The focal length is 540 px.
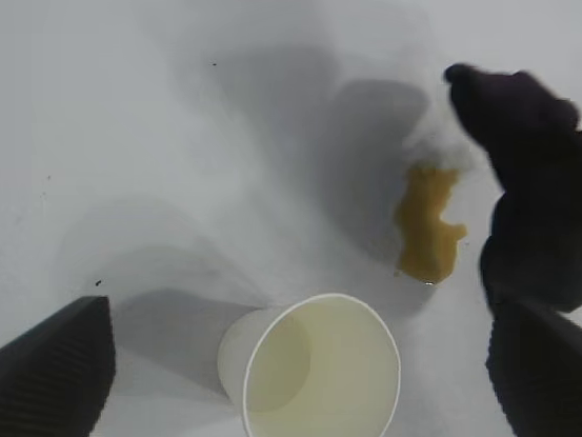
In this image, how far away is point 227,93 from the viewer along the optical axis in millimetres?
316

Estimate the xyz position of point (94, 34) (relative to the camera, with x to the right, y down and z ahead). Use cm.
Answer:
(-10.4, -9.8, 29.1)

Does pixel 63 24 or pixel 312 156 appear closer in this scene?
pixel 63 24

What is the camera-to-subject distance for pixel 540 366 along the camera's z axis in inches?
4.01

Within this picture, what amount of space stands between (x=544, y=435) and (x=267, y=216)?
0.750ft

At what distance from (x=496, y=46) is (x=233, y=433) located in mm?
317

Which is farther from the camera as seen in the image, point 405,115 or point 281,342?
point 405,115

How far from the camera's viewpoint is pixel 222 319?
0.992 ft

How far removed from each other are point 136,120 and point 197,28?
0.216ft

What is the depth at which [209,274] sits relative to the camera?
302 millimetres

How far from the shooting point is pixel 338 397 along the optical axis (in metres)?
0.27

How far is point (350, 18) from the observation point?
351 mm

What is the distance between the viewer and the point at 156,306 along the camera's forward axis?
290mm

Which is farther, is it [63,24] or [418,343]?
[418,343]

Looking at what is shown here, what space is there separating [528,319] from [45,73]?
0.859ft

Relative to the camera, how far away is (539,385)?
0.10 metres

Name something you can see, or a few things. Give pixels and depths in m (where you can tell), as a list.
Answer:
- rag [538, 192]
- stain [427, 231]: 0.356 m
- cup [317, 389]: 0.293 m

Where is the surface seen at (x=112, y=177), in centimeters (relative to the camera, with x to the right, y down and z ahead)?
(-9.3, -2.2, 28.8)
